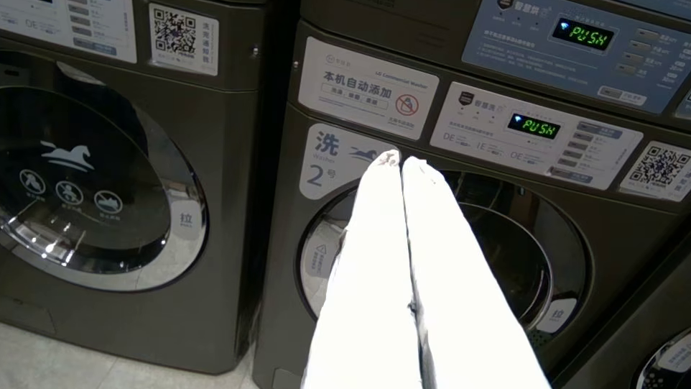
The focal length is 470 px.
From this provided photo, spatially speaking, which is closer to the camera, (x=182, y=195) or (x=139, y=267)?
(x=182, y=195)

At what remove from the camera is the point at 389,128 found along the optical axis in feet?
2.336

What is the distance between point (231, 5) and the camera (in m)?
0.658

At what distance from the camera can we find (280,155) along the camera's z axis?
2.702ft

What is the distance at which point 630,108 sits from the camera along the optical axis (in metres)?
0.629

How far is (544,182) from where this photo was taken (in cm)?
72.1

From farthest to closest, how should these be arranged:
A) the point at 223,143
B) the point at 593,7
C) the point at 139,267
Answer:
the point at 139,267
the point at 223,143
the point at 593,7

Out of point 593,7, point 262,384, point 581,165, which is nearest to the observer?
point 593,7

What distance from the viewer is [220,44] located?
2.269 ft

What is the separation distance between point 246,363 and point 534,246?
87.7 centimetres

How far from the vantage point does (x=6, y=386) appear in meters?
1.164

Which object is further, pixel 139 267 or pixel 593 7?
pixel 139 267

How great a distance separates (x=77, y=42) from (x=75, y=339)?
2.817 ft

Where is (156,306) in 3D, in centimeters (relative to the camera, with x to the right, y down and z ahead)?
(-44.1, 26.1, 109.9)

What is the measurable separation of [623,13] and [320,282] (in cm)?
67.3

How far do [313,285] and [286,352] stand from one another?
273 millimetres

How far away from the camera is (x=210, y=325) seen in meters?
1.126

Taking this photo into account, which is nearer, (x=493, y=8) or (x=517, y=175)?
(x=493, y=8)

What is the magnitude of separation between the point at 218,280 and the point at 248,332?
32.1 centimetres

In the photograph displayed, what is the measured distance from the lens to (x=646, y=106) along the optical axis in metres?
0.624

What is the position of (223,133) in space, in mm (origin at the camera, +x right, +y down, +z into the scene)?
(-204, -102, 795)

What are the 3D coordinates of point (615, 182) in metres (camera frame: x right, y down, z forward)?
(0.409, -0.018, 0.705)

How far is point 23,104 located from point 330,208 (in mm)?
557
